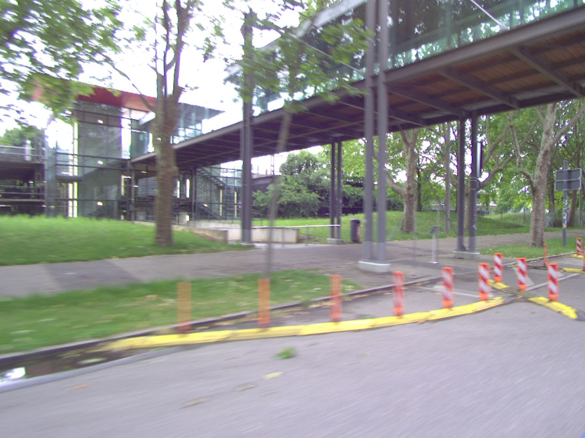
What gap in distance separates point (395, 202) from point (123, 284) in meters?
42.7

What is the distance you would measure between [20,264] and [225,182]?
79.8 ft

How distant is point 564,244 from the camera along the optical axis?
1774cm

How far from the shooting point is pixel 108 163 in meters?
30.1

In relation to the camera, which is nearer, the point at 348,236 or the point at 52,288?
the point at 52,288

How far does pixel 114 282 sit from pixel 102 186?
24.9m

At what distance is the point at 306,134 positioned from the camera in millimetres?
17349

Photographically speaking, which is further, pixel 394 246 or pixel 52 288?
pixel 394 246

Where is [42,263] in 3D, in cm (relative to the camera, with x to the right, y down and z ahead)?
(-654, 112, 1043)

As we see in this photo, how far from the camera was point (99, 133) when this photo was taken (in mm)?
29662

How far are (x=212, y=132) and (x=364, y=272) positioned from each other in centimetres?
1120

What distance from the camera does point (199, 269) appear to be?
9.91 m

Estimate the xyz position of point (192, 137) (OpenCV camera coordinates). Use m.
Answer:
(-5.09, -4.04, 19.86)

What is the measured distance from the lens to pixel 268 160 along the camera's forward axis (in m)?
40.7

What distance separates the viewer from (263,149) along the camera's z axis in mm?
21994

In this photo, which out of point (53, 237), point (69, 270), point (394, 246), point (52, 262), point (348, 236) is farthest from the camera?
point (348, 236)

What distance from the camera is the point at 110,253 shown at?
11815 millimetres

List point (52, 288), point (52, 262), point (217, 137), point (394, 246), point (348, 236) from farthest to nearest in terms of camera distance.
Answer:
point (348, 236), point (217, 137), point (394, 246), point (52, 262), point (52, 288)

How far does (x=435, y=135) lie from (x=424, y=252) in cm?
1943

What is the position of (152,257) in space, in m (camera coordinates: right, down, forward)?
(-4.17, 1.11, 11.68)

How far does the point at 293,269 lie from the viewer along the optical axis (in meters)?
9.76

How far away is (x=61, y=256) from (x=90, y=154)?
2090cm

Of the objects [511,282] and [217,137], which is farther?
[217,137]
